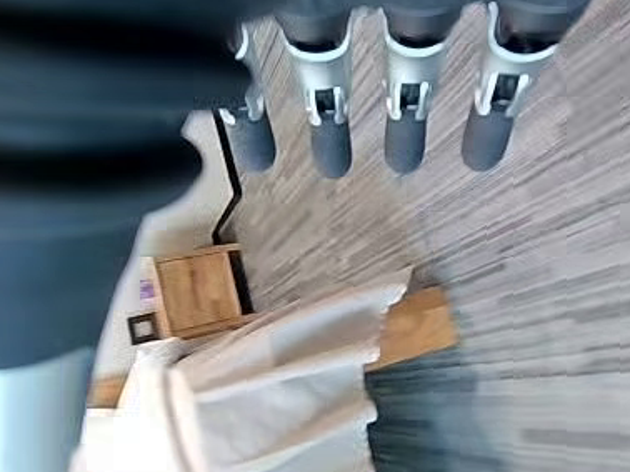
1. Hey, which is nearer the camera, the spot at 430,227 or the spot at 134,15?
the spot at 134,15
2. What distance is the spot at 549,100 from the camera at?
72.4 centimeters
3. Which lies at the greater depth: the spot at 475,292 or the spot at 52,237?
the spot at 475,292
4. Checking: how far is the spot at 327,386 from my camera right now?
91.8 centimeters
